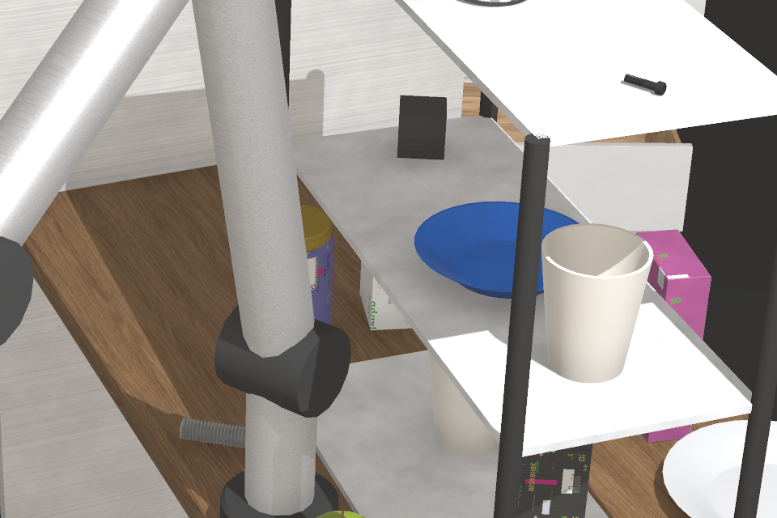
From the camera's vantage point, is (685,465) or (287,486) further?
(685,465)

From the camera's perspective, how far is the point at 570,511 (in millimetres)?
1686

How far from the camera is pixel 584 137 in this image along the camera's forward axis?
4.857 ft

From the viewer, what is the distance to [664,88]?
1533mm

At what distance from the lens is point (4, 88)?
2341mm

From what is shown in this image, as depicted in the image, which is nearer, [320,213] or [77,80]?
[77,80]

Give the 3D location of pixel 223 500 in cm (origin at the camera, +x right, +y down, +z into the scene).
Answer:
(-13.9, 20.4, 189.5)

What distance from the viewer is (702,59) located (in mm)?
1588

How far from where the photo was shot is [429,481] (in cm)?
197.7

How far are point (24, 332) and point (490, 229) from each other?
0.81m

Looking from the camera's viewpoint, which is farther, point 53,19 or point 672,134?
point 672,134

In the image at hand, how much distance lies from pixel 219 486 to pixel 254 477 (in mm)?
109

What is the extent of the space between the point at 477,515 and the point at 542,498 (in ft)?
0.86

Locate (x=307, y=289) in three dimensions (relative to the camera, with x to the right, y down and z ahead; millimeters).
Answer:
(-64, 24, 1776)

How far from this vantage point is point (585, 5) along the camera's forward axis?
1.66m

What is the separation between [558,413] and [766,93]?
0.915ft

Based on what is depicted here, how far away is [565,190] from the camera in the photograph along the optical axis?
330.5 centimetres
